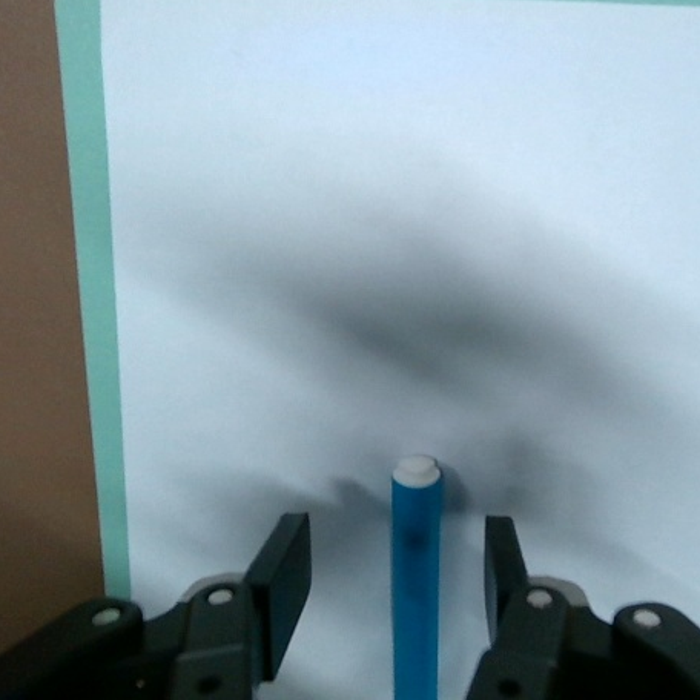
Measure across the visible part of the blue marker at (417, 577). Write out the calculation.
Actual span: about 1.5 cm
Edge pixels: (392, 577), (439, 577)
Apparent span = 439 - 392 = 47 px
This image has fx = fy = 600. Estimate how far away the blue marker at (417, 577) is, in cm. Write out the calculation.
Distance from the camera = focal length * actual span / apparent span = 600 * 1.5 / 47 = 19.1 cm
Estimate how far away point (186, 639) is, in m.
0.104
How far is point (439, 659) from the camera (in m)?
0.208
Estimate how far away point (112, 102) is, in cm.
17.9
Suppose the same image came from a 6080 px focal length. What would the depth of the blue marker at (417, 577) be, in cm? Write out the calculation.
Distance from the camera = focal length * actual span / apparent span = 6080 * 1.5 / 47 = 194.0 cm
